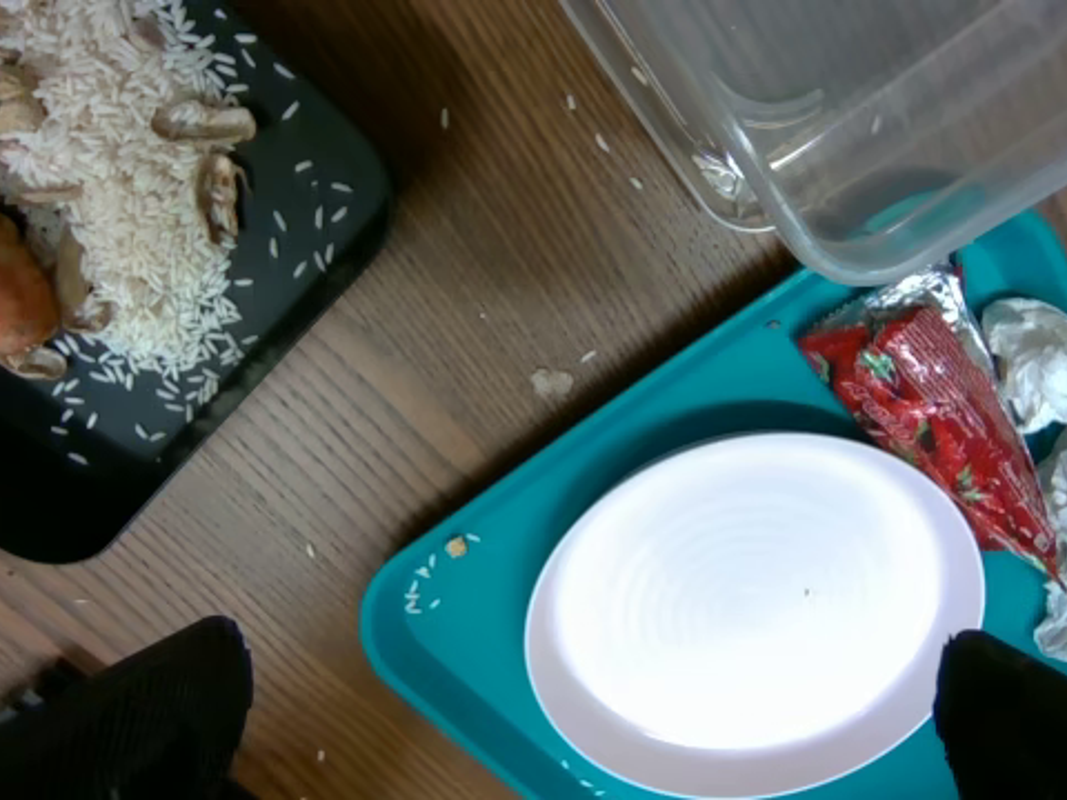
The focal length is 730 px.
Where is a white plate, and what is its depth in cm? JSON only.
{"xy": [759, 590], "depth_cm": 30.2}
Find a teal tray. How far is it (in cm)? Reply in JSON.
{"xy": [739, 385], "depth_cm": 26.9}
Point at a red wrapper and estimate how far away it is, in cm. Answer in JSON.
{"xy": [888, 354], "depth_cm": 24.1}
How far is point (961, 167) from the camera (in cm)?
24.3
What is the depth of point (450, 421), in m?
0.273
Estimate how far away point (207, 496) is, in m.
0.280
